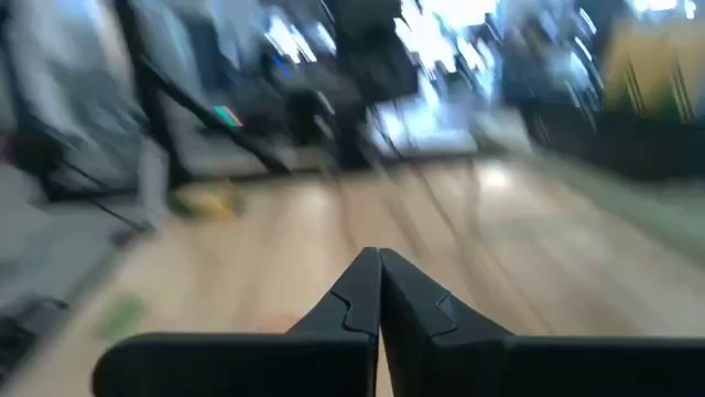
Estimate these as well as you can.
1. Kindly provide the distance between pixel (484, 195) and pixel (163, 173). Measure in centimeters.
58.7
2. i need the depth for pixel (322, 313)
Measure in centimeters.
6.5
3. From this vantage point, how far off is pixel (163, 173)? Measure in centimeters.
67.4
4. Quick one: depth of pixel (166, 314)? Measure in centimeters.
39.1
